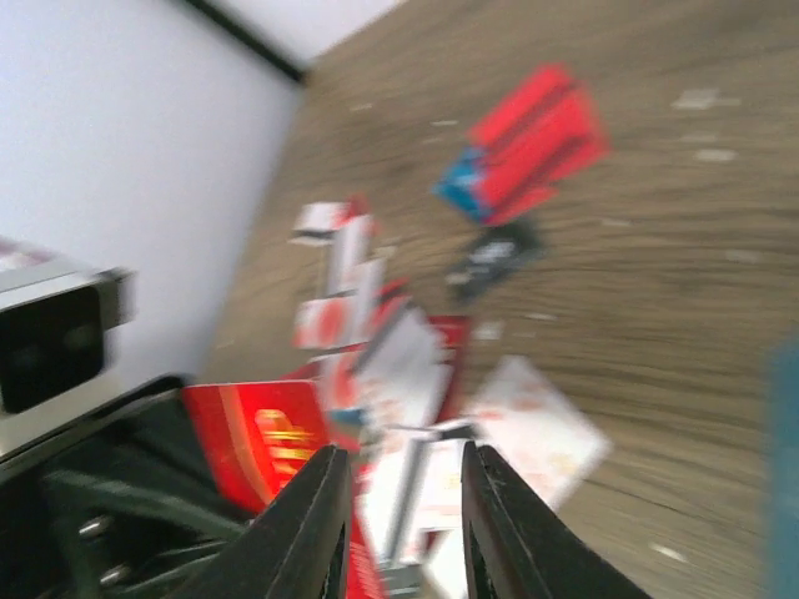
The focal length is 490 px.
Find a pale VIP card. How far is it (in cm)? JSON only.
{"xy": [351, 242], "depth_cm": 52.9}
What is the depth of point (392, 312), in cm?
43.3
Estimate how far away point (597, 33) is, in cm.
37.5
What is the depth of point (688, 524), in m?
0.226
